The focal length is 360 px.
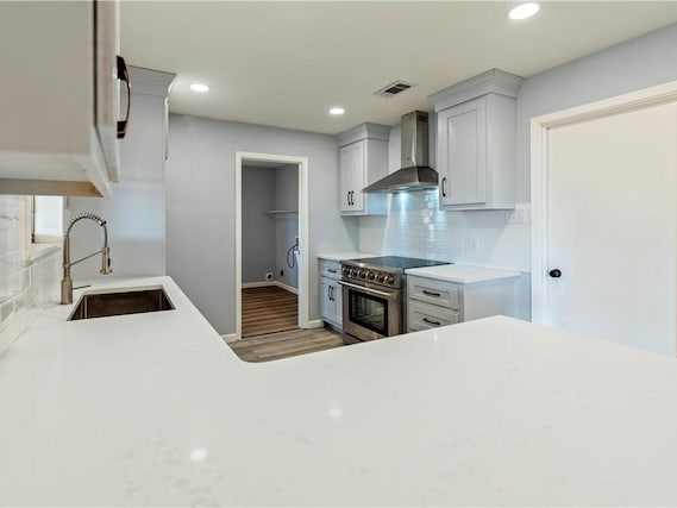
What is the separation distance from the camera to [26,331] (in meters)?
1.25

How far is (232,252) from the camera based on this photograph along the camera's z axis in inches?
147

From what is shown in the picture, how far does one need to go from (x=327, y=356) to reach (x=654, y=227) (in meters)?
2.27

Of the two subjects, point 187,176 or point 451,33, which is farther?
point 187,176

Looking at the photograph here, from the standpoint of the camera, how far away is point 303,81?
9.19 ft

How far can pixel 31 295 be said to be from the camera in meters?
1.31

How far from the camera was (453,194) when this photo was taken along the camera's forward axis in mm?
3062

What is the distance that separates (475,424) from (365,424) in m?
0.20

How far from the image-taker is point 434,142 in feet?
11.8

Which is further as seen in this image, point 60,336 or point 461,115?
point 461,115

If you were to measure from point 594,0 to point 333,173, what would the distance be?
2935 mm

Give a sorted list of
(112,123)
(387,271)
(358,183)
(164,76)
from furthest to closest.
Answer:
(358,183) → (387,271) → (164,76) → (112,123)

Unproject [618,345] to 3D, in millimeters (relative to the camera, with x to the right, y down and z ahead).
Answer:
(848, 278, 1146)

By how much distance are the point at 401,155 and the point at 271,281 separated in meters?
4.61

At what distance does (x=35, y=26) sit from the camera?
0.41m

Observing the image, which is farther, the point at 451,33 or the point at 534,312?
the point at 534,312

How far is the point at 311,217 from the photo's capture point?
14.1 ft

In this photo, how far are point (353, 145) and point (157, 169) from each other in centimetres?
229

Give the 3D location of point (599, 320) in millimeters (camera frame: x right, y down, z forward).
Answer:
(1712, 438, 2477)

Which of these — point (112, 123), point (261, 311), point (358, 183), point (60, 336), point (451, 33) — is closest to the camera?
point (112, 123)

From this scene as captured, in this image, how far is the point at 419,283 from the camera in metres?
2.99

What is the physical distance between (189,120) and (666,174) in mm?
3698

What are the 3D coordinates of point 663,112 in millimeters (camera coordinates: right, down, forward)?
(1850, -810, 2162)
